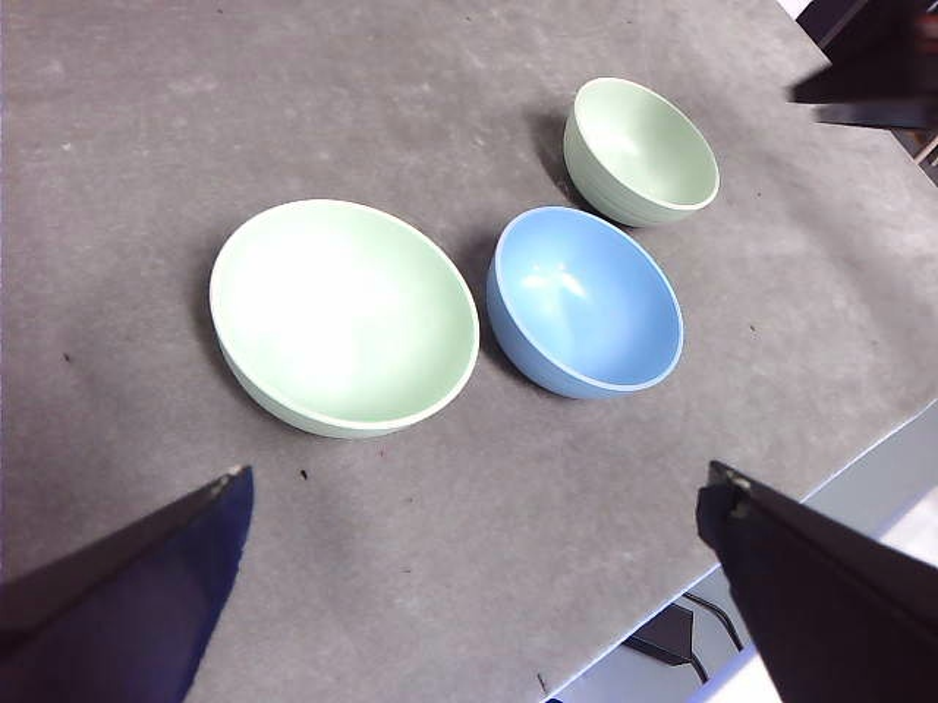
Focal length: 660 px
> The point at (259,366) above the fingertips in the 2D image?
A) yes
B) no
A
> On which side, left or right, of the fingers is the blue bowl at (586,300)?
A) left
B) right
B
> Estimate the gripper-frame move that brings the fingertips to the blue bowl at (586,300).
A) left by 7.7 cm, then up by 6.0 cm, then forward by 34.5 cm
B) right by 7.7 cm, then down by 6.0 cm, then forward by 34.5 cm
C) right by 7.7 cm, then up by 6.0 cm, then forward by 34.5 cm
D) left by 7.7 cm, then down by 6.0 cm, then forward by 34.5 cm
B
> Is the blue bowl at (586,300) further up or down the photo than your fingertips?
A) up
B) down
A
